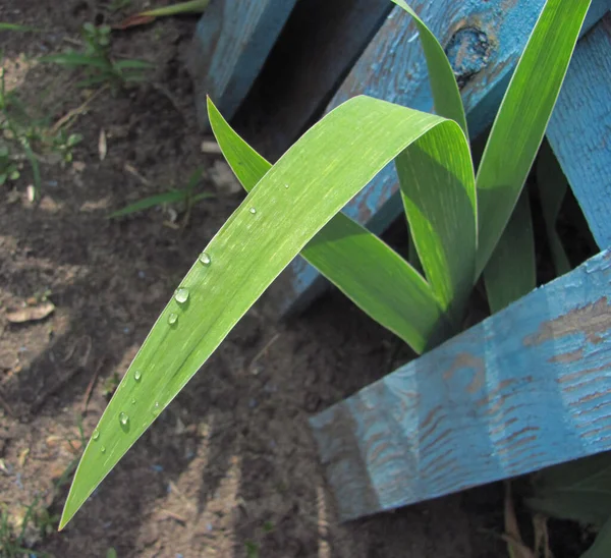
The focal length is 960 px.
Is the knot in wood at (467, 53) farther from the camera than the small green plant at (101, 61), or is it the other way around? the small green plant
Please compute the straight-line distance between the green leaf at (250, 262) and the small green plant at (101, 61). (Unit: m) roughly 0.358 m
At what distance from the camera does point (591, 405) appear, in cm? roughly 42.1 cm
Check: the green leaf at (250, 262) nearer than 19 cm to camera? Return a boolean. false
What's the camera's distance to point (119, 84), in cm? roughly 66.8 cm
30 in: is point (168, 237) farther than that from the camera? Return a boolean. false
